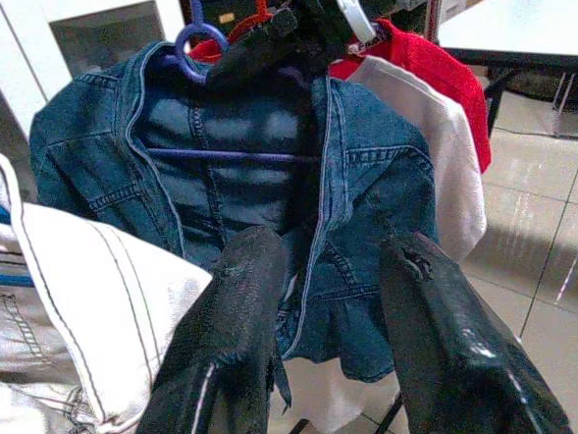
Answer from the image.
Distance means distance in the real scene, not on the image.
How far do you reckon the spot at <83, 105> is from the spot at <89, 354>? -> 0.237 m.
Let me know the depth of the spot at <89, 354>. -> 0.122 m.
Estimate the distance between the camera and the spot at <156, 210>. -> 0.302 m.
